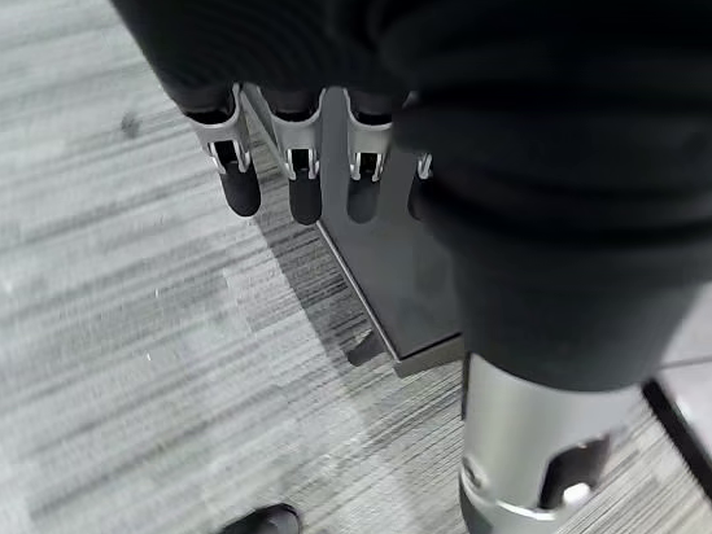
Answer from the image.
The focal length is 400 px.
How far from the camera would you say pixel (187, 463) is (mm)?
I'd estimate 552 mm.
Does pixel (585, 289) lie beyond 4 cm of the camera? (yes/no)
yes
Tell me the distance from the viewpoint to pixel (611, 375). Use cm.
7.9 cm, roughly.
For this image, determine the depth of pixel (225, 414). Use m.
Maybe 0.576 m.
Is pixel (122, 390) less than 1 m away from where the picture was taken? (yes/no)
yes
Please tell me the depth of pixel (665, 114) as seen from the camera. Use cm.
Estimated at 5.1 cm.
